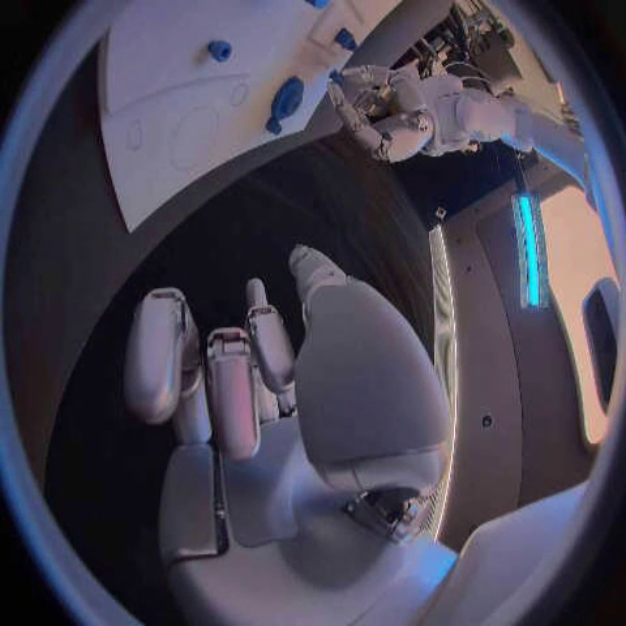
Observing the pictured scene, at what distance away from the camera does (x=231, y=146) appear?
0.187 meters

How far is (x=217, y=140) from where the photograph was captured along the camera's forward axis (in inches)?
6.08

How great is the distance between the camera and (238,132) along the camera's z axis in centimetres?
17.4

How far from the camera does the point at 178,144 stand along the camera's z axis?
0.110 meters

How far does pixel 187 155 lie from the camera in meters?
0.132

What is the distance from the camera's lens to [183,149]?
12.1cm
